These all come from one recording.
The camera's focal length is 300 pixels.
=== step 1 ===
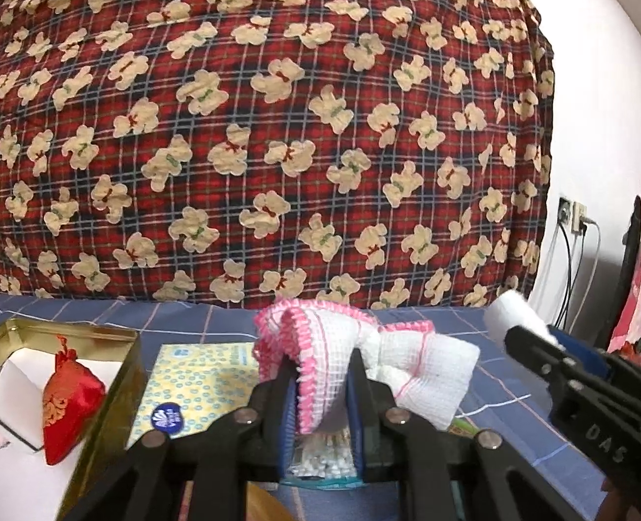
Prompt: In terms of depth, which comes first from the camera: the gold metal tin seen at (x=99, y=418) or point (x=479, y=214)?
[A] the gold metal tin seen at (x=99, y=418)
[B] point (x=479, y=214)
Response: [A] the gold metal tin seen at (x=99, y=418)

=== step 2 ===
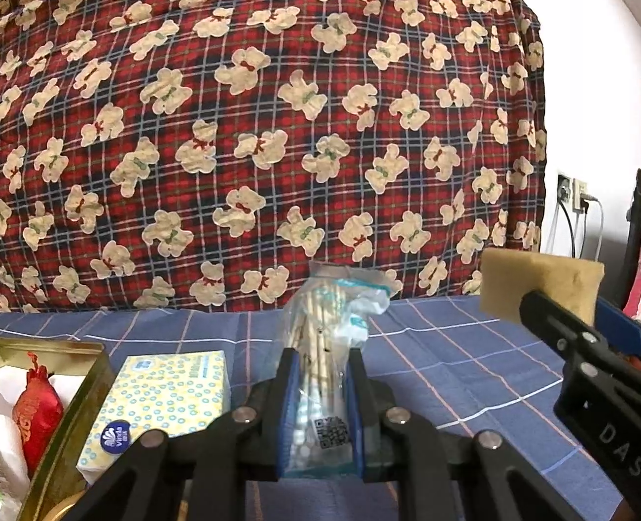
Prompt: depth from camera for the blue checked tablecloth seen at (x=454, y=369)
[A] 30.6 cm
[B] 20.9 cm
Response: [A] 30.6 cm

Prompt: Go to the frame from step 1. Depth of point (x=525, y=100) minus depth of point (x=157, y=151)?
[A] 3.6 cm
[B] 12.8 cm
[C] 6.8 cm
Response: [B] 12.8 cm

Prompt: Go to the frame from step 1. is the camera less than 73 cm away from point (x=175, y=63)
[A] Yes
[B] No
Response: [A] Yes

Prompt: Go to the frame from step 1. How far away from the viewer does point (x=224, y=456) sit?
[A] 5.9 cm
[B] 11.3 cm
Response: [A] 5.9 cm

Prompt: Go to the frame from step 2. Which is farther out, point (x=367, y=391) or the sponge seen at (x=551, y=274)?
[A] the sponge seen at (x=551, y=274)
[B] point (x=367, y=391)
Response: [A] the sponge seen at (x=551, y=274)

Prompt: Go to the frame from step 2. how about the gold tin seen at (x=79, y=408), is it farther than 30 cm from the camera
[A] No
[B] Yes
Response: [A] No

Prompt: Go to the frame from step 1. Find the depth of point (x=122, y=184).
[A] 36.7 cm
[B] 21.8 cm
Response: [A] 36.7 cm

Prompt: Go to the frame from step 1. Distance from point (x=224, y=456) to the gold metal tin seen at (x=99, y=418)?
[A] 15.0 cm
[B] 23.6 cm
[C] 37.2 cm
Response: [A] 15.0 cm

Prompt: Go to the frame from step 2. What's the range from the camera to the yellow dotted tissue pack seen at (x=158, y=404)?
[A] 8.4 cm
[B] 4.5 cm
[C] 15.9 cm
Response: [C] 15.9 cm

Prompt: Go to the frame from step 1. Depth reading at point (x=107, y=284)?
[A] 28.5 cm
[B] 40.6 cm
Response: [B] 40.6 cm

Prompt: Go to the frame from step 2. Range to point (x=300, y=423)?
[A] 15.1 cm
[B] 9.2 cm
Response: [B] 9.2 cm

